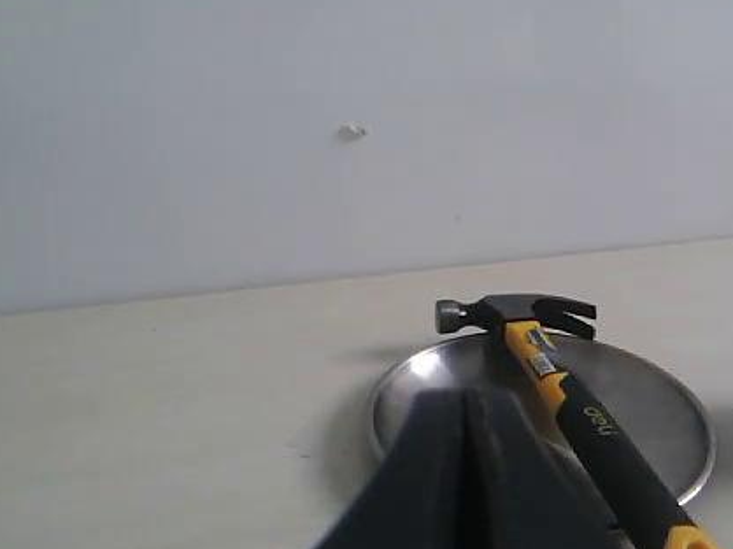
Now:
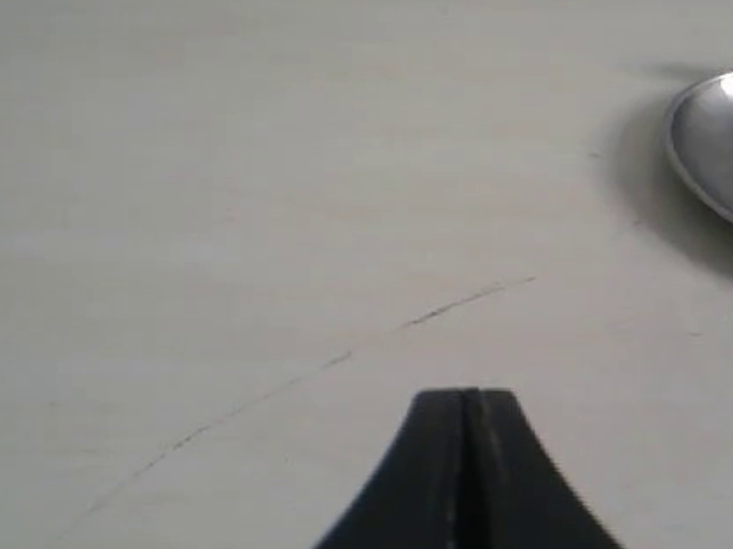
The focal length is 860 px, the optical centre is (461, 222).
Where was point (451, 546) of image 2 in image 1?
on the gripper
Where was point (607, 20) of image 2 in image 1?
[313, 314]
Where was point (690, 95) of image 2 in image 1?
[387, 382]
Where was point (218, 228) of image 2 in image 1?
out of view
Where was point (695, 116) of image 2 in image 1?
[393, 402]
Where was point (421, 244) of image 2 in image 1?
out of view
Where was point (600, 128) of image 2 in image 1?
[309, 427]
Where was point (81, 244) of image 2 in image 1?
out of view
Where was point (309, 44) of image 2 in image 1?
out of view
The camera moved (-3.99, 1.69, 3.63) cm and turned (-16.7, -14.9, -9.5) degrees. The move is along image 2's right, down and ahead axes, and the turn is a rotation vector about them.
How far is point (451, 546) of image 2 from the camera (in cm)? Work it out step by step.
Same point in image 1: it moves with the camera, so can't triangulate
Depth by eye ≈ 8.1 cm
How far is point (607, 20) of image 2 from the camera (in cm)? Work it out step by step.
Same point in image 1: (313, 314)
Lens distortion: small
With the camera's turn undone = (313, 314) rotated by (16.7, 14.9, 9.5) degrees = (546, 54)
Disparity in x = 546 - 607 = -61 px
Pixels from centre = 546 - 461 = 85 px
Depth = (focal length × move right - pixels from centre × move ahead) / disparity = (860 × (-3.99) - 85 × 3.63) / (-61) = (-3431.4 - 308.55) / (-61) = -3739.95 / (-61) = 61.3 cm
